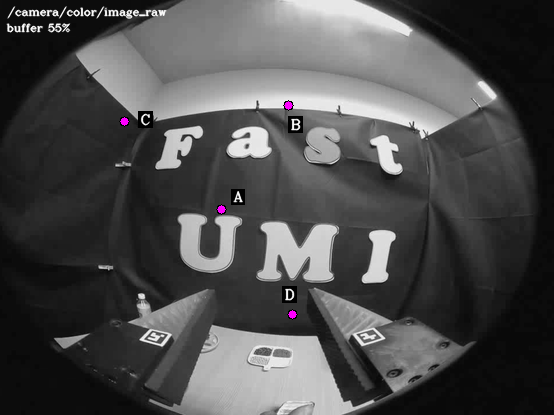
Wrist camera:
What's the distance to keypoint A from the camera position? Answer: The camera is 82.8 cm from keypoint A.
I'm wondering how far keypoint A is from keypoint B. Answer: Around 77.3 cm.
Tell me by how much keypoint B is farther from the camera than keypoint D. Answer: Looks like 20.8 cm.
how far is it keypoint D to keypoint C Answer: Around 156.8 cm, point to point.
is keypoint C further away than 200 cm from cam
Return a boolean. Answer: false
